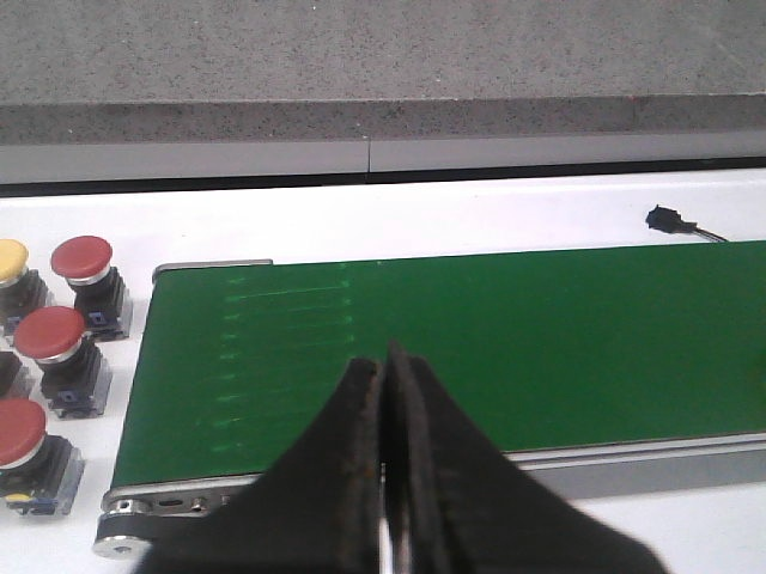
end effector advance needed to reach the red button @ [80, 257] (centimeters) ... 27.7
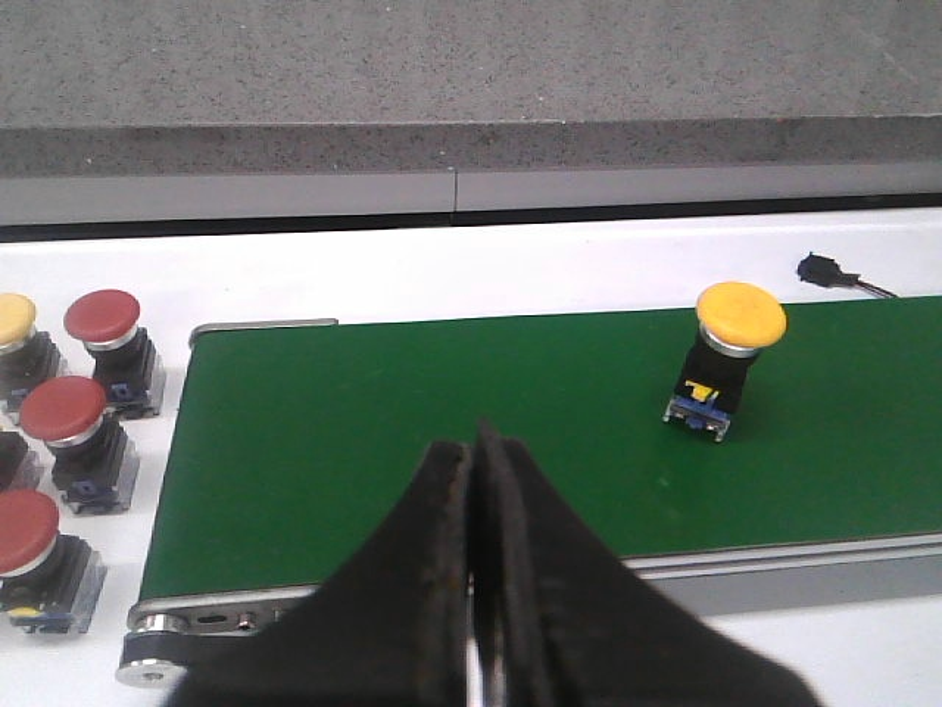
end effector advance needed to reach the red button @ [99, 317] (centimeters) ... 27.5
